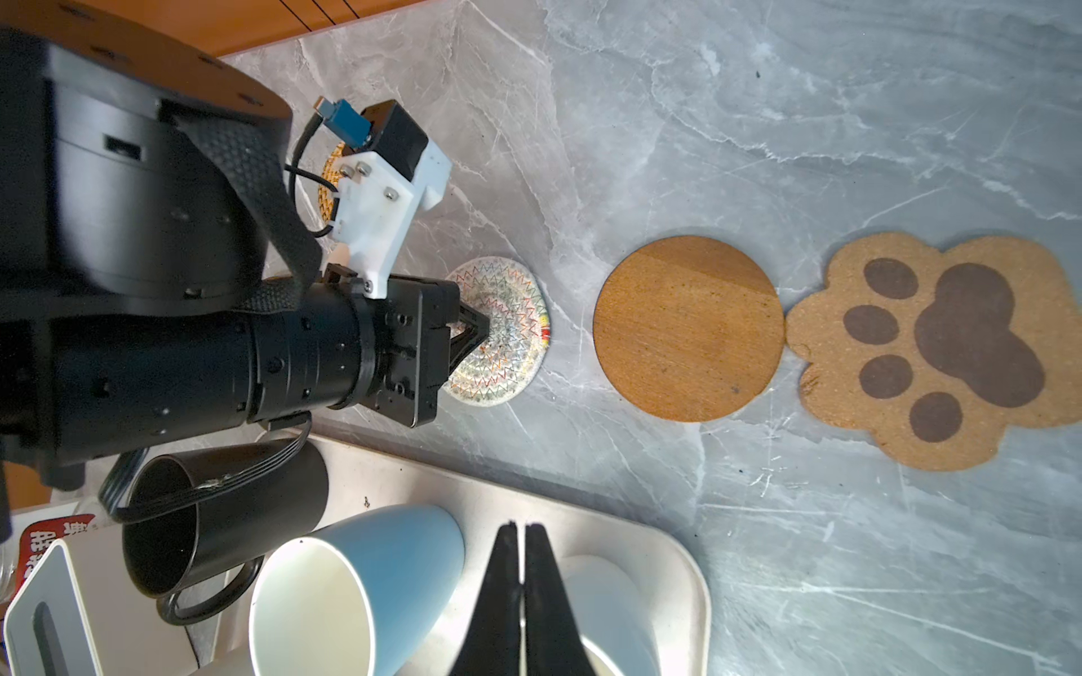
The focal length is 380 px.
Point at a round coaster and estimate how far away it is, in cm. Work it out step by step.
Position in the image: (689, 322)
Edges: (688, 236), (688, 421)
Apparent size = 421 − 236 = 185 px
Actual size ≈ 10.8 cm
Depth = focal length × actual size / apparent size = 380 × 10.8 / 185 = 22.2 cm
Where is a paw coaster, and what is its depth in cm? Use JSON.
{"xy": [941, 341], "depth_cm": 19.6}
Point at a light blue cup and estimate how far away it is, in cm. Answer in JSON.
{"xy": [313, 621], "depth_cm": 21.9}
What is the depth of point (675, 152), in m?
0.262
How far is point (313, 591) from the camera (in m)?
0.225
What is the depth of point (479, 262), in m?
0.299
